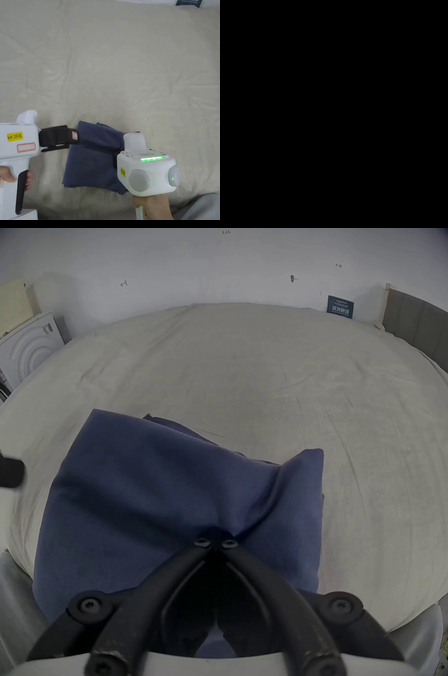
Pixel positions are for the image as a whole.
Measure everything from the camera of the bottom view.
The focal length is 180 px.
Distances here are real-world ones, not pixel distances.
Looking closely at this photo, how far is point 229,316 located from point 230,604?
672 millimetres

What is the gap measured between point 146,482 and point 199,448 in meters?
0.045

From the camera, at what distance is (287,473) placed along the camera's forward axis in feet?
0.401

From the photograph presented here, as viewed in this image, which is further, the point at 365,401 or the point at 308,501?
the point at 365,401

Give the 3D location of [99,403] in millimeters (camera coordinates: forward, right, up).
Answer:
(227, -187, 74)

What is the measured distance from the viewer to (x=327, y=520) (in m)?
0.124

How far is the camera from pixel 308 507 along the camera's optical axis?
0.108 metres

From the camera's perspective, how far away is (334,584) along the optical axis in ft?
0.309

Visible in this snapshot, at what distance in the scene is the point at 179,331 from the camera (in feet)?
1.304

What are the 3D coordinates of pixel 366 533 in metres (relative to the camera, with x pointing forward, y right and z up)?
(0.113, 0.123, -0.068)

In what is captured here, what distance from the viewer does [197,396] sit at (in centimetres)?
22.2

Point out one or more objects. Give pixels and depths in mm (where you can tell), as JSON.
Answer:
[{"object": "dark grey headboard", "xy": [439, 343]}, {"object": "shirt", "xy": [135, 492], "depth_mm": 116}, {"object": "white appliance", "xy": [24, 351]}]

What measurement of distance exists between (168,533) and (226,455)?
0.068m

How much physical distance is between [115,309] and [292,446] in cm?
137.7

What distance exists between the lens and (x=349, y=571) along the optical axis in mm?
98

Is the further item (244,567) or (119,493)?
(119,493)

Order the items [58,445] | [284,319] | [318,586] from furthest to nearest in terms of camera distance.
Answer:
1. [284,319]
2. [58,445]
3. [318,586]

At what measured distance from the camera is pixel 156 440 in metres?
0.128
